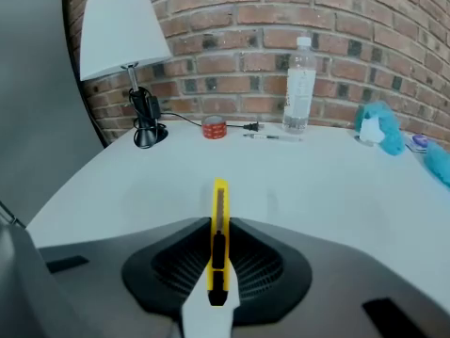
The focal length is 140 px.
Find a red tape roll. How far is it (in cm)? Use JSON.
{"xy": [215, 124], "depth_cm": 33.4}
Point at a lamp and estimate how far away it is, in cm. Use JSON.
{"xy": [122, 36], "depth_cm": 18.1}
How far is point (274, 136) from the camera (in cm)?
33.3
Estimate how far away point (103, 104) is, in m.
0.516
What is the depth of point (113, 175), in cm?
26.4
